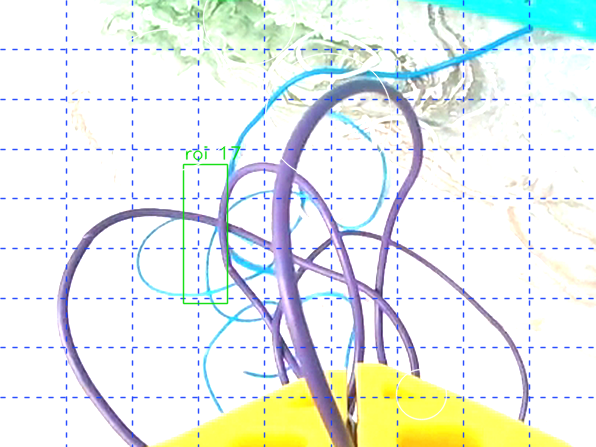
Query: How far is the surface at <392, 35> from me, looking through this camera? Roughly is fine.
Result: ~297 mm
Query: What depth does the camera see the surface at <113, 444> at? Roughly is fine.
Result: ~285 mm
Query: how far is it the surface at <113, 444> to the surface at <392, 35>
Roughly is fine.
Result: ~247 mm
